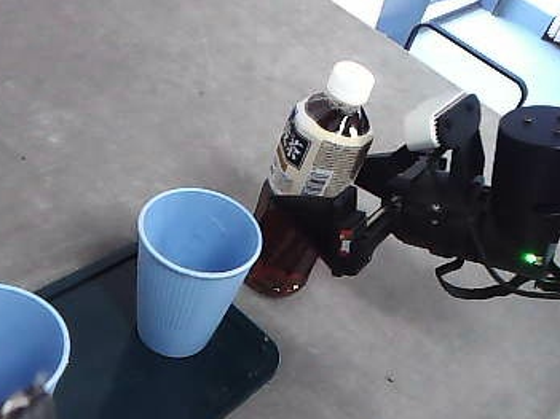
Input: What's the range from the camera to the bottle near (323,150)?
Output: 52.4 cm
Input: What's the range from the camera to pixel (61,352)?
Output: 39.6 cm
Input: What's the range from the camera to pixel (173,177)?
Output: 70.8 cm
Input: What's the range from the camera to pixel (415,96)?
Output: 98.5 cm
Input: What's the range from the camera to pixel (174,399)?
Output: 52.0 cm
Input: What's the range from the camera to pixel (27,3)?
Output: 85.8 cm
